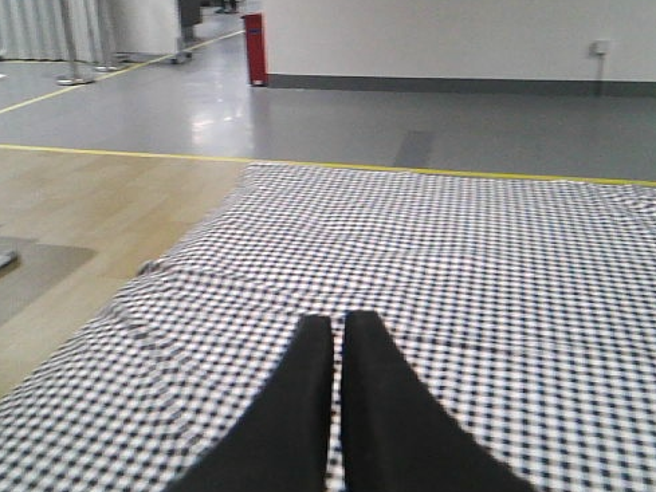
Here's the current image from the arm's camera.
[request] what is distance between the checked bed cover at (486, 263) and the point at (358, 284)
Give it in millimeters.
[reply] approx. 239 mm
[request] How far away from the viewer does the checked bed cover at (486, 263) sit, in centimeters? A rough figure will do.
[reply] approx. 119 cm
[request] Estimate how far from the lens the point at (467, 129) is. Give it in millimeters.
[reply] approx. 3767 mm
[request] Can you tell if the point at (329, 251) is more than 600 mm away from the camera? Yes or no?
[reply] yes
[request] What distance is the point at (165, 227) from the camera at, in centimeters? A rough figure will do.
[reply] approx. 264 cm
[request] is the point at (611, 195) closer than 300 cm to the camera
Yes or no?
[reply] yes
